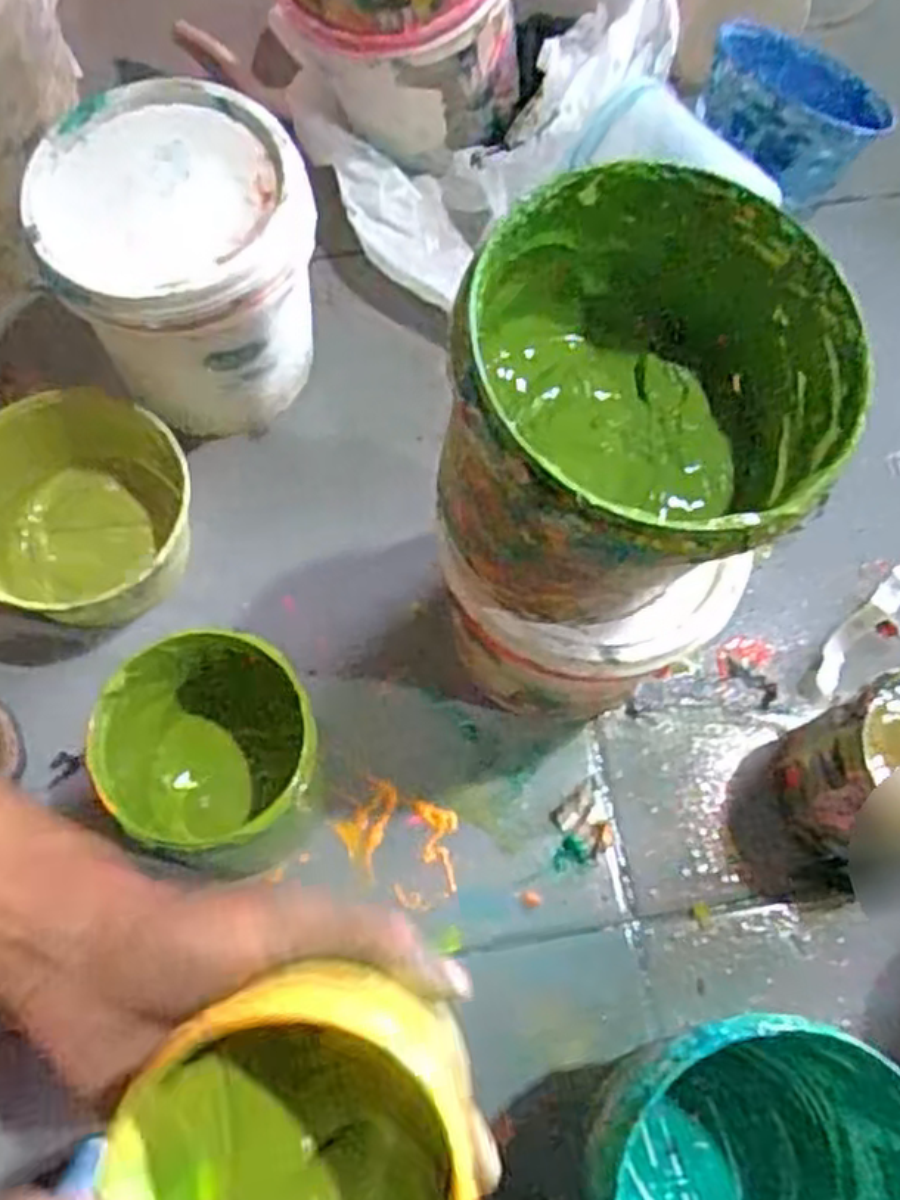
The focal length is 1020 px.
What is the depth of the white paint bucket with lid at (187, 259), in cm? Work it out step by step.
Edges: (187, 77), (187, 436)
Actual span ≈ 18.1 cm
Span in the image = 436 − 77 = 359 px
Distance = focal length × actual span ÷ span in the image = 1020 × 18.1 ÷ 359 = 51.4 cm
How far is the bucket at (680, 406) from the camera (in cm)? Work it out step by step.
Edges: (622, 161), (622, 618)
Actual span ≈ 15.8 cm
Span in the image = 618 − 161 = 457 px
Distance = focal length × actual span ÷ span in the image = 1020 × 15.8 ÷ 457 = 35.3 cm
